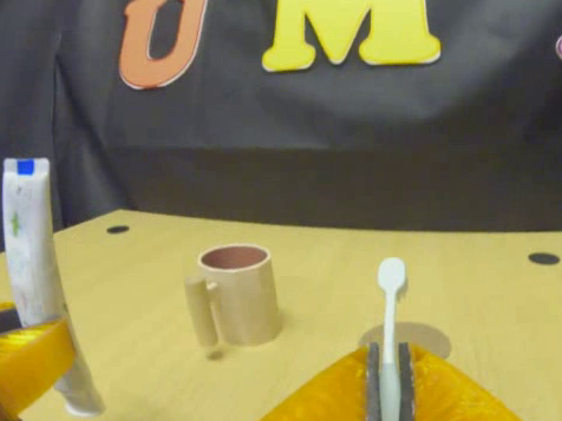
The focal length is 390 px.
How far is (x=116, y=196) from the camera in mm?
1018

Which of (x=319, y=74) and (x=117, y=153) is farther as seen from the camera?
(x=117, y=153)

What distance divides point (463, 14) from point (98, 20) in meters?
1.094

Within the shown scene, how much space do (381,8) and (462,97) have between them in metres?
0.262

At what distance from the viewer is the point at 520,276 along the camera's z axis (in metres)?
0.453

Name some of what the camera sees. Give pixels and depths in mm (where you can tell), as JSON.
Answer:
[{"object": "toothbrush", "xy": [391, 326]}, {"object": "cup", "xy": [237, 294], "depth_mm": 361}]

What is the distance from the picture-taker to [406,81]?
0.632 metres

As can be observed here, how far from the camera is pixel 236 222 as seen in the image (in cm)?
83.3

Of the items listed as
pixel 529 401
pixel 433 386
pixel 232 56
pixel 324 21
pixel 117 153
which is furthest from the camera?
pixel 117 153

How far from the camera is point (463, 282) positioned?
1.532 feet

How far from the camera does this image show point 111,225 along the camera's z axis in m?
0.844

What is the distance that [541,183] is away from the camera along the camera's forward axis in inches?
22.38

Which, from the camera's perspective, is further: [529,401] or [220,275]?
[220,275]

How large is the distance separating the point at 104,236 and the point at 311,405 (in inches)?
30.69

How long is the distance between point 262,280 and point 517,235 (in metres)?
0.511

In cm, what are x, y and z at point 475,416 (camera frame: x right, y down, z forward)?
(4.9, 7.0, 8.3)

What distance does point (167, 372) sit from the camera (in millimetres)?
342

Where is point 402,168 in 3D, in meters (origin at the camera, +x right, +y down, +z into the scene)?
(0.225, -0.090, 0.677)
